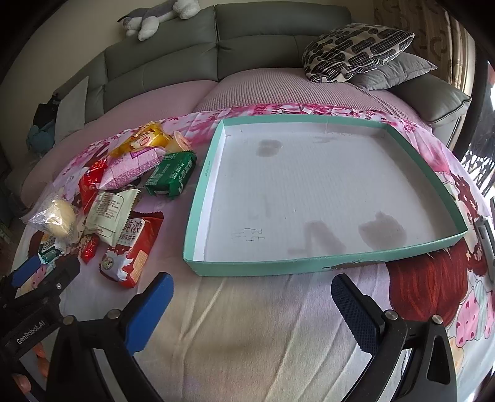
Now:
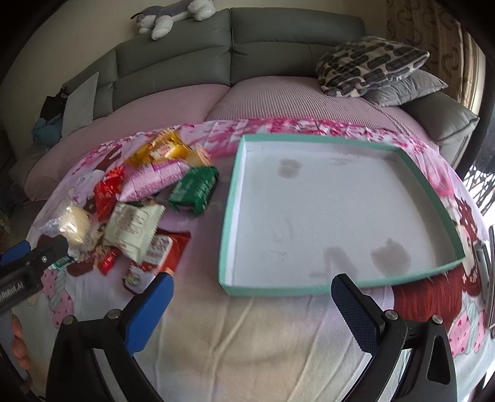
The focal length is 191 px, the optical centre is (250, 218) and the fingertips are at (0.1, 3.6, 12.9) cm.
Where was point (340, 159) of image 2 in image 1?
[324, 137]
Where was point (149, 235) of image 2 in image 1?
[124, 218]
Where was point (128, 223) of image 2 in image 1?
[105, 209]
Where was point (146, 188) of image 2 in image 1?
[125, 175]
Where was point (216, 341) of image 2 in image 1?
[186, 326]
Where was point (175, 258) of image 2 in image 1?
[148, 240]
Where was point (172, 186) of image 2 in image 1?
[150, 172]
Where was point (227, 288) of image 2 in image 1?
[194, 266]
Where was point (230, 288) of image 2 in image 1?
[198, 265]
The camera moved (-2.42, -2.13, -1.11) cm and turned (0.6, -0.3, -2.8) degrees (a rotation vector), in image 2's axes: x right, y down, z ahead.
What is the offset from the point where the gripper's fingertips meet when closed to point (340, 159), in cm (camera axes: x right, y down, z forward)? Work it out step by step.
Match in image 1: (324, 137)
Lens distortion: too large to triangulate
Depth ≈ 27.0 cm
Right of the camera ≈ 14.3 cm
Down from the camera ≈ -9.5 cm
From the fingertips = (right, down, depth) - fingertips = (14.3, -9.5, 27.0) - (0.1, 3.6, 12.9) = (14.2, -13.1, 14.1) cm
Would closing now pinch that exact spot? no
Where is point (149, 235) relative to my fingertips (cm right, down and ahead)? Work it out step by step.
Match in image 1: (124, 218)
Lens distortion: too large to triangulate
Depth ≈ 17.5 cm
Right of the camera ≈ -10.3 cm
Down from the camera ≈ 1.7 cm
From the fingertips = (right, down, depth) - fingertips = (-10.3, 1.7, 17.5) - (0.1, 3.6, 12.9) = (-10.4, -1.9, 4.6) cm
Would closing now pinch that exact spot? no
